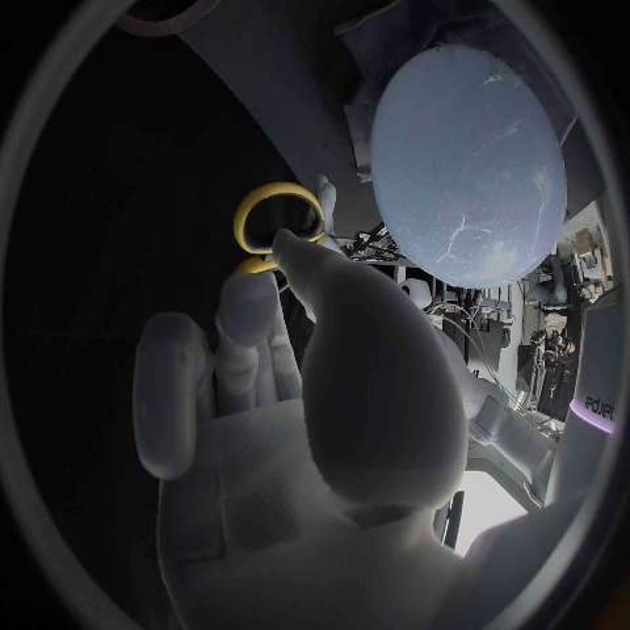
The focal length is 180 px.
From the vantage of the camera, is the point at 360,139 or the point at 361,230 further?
the point at 361,230

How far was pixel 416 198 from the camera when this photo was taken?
0.316 ft

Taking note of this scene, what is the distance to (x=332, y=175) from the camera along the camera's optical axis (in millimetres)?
288

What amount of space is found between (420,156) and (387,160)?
2.9 centimetres

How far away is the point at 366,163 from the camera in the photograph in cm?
24.1

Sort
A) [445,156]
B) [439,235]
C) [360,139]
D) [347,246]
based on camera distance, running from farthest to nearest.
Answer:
[347,246]
[360,139]
[439,235]
[445,156]

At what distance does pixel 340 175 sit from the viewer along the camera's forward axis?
285mm

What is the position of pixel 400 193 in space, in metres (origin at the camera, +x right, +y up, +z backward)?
(0.065, 0.069, -0.105)

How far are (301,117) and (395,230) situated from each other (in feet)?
0.609

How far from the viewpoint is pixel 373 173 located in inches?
4.95

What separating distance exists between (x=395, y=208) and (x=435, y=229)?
33 mm

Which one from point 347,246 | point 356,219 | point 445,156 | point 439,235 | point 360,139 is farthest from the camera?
point 347,246

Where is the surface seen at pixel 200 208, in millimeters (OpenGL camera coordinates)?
(-278, 215, -364)

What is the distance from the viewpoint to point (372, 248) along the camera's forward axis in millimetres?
532

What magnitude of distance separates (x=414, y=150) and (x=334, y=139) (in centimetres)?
18.7

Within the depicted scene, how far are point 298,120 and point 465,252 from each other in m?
0.238

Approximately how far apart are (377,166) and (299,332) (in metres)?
0.916

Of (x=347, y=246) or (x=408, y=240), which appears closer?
(x=408, y=240)

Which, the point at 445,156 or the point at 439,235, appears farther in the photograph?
the point at 439,235

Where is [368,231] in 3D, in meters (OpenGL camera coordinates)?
(0.167, 0.191, -0.474)

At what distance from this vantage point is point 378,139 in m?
0.104

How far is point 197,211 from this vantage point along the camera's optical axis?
36.2cm

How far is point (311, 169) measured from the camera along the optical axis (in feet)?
0.920
